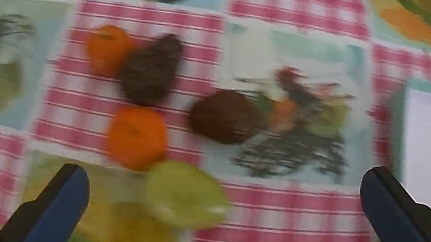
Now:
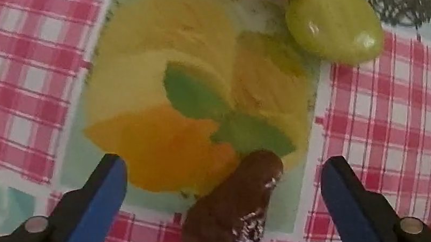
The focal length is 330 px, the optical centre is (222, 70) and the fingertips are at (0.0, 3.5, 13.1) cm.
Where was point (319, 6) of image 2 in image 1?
[163, 190]
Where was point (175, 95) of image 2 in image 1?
out of view
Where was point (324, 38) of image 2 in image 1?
[172, 213]
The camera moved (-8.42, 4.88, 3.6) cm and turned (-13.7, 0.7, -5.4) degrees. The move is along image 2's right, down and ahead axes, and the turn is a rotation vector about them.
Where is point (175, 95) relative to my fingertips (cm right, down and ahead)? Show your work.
Match in image 1: out of view, so can't triangulate
Estimated depth ≈ 15.2 cm
Right of the camera = (x - centre x) * depth / focal length = (175 - 222) * 15.2 / 330 = -2.2 cm
Down from the camera = (y - centre y) * depth / focal length = (95 - 70) * 15.2 / 330 = 1.2 cm
Offset = (right, down, depth) - fingertips = (-2.2, 1.2, 15.2) - (0.0, 3.5, 13.1) = (-2.2, -2.3, 2.1) cm
Would the fingertips close on that exact spot? no
